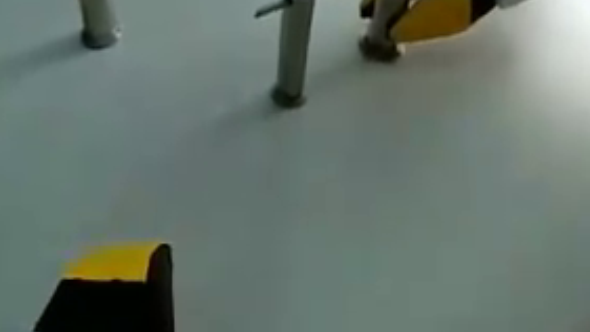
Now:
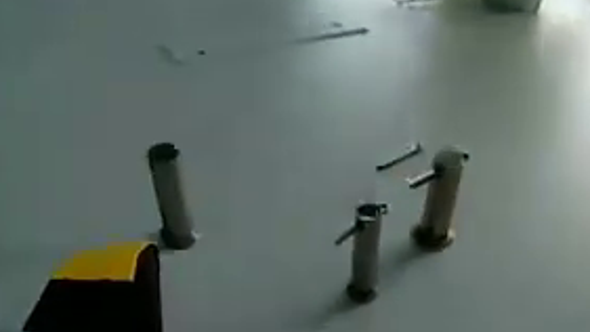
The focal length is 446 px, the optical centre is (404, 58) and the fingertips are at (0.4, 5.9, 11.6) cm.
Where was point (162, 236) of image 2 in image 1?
[83, 37]
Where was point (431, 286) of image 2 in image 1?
[372, 99]
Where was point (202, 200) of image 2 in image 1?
[128, 4]
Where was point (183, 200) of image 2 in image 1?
out of view
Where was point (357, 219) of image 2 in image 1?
out of view
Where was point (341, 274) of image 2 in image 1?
[266, 74]
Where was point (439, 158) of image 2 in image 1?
out of view
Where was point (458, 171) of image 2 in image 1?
out of view
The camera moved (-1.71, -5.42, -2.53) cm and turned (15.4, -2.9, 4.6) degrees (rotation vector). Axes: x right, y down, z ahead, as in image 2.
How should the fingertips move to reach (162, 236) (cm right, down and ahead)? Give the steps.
In image 1: (83, 37)
Lens distortion: too large to triangulate
Depth by eye ≈ 23.7 cm
Right of the camera ≈ -15.4 cm
Down from the camera ≈ 11.3 cm
From the fingertips = (right, down, depth) - fingertips = (-15.4, 11.3, 23.7) - (0.4, 5.9, 11.6) = (-15.8, 5.4, 12.1) cm
If I closed now, would that point be between the fingertips? no
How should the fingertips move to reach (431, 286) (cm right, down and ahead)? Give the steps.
In image 1: (372, 99)
Lens distortion: too large to triangulate
Depth by eye ≈ 24.5 cm
Right of the camera ≈ 1.6 cm
Down from the camera ≈ 13.8 cm
From the fingertips = (right, down, depth) - fingertips = (1.6, 13.8, 24.5) - (0.4, 5.9, 11.6) = (1.2, 7.9, 12.9) cm
If I closed now, would that point be between the fingertips? no
